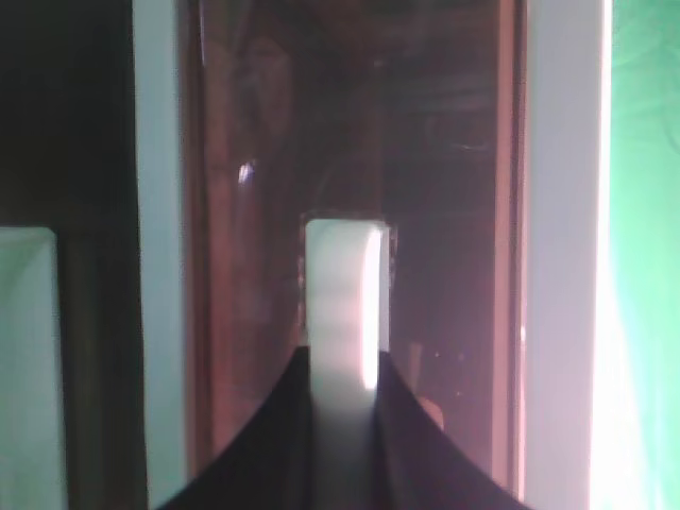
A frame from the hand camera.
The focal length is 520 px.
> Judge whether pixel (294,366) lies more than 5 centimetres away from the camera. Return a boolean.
true
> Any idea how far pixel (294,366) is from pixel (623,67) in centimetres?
About 25.9 centimetres, straight-line.
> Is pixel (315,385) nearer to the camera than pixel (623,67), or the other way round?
Should be pixel (315,385).
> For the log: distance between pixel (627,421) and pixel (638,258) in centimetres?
Roughly 9.1 centimetres in a straight line.
